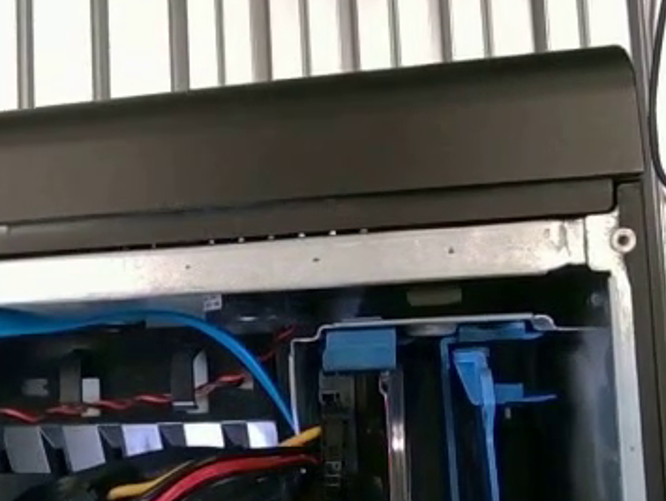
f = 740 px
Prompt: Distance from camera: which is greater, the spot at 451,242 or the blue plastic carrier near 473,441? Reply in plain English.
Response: The blue plastic carrier near 473,441, by depth.

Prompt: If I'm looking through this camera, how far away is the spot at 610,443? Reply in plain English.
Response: I'd estimate 6.5 in.

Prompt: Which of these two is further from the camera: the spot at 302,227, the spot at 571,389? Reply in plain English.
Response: The more distant is the spot at 571,389.

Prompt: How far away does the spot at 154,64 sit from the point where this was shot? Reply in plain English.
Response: It's 14.1 in away.

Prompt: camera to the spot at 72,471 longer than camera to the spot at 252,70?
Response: no

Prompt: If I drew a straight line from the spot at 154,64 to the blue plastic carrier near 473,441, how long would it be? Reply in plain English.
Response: approx 9.8 in

